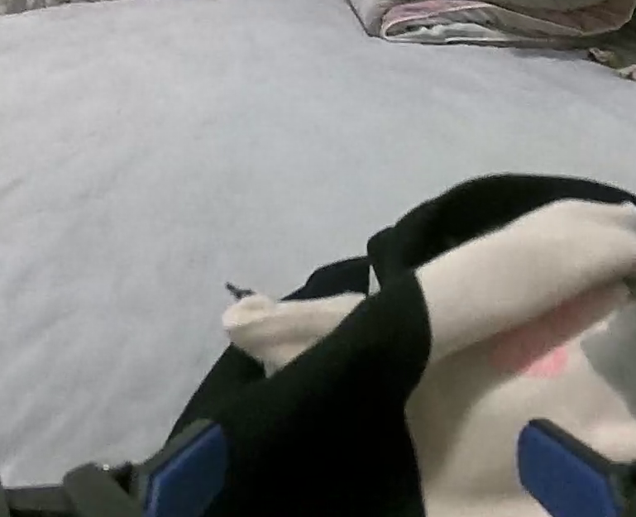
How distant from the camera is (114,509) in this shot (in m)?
0.08

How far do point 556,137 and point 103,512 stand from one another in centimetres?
61.5

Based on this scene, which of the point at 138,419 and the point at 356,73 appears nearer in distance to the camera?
the point at 138,419

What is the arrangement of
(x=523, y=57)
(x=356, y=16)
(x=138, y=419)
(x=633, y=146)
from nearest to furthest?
(x=138, y=419), (x=633, y=146), (x=523, y=57), (x=356, y=16)

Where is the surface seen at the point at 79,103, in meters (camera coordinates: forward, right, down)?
(0.674, -0.284, -0.183)

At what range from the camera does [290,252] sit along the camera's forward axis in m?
0.41

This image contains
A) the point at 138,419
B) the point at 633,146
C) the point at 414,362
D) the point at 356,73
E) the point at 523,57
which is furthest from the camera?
the point at 523,57

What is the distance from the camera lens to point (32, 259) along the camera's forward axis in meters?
0.40

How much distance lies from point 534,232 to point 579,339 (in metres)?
0.04

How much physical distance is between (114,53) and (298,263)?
655 millimetres

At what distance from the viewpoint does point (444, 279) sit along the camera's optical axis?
0.19 m

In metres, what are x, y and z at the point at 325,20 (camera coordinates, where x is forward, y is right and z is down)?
(1.076, 0.007, -0.440)

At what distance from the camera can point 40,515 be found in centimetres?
8.6

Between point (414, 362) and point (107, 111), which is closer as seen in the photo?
point (414, 362)

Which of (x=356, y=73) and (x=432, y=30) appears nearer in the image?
(x=356, y=73)

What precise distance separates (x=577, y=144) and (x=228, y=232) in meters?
0.38

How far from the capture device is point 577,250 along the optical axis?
197 mm

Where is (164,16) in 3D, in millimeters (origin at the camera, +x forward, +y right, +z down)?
(1137, -313, -483)

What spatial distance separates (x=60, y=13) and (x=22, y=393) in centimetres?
123.1

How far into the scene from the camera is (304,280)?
0.38m

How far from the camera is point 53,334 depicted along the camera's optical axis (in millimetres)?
331

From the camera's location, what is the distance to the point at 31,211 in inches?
17.92

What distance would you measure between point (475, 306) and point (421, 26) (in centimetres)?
87.9
